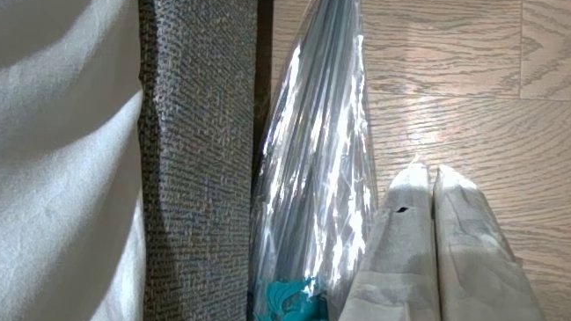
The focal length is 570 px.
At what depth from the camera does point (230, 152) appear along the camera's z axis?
0.430m

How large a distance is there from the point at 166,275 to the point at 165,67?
0.110 meters

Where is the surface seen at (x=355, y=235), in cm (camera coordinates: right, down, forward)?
(6.7, 7.2, 54.6)

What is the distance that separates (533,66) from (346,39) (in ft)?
0.652

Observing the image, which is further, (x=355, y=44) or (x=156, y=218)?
(x=355, y=44)

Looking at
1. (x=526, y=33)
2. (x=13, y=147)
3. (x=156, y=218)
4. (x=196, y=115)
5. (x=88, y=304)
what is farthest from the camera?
(x=526, y=33)

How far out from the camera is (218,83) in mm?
400

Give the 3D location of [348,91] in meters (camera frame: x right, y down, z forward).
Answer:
(0.065, -0.069, 0.589)

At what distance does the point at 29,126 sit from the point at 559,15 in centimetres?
54.7

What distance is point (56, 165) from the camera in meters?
0.225

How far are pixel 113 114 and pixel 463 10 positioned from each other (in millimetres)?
448

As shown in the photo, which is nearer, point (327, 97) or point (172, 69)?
point (172, 69)

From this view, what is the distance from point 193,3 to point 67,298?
0.625 feet

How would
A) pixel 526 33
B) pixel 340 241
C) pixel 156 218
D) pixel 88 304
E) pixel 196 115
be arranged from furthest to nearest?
1. pixel 526 33
2. pixel 340 241
3. pixel 196 115
4. pixel 156 218
5. pixel 88 304

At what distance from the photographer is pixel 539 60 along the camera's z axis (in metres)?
0.582

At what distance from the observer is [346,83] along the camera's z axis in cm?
59.0

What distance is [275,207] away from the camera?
55.0 centimetres

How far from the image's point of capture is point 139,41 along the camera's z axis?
0.309 m

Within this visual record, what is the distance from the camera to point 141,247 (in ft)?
0.907

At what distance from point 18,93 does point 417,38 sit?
0.477 metres

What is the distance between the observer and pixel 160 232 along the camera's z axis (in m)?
0.311

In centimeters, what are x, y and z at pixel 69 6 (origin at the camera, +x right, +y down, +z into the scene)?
(-7.8, -5.6, 23.1)

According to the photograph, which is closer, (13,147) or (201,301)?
(13,147)
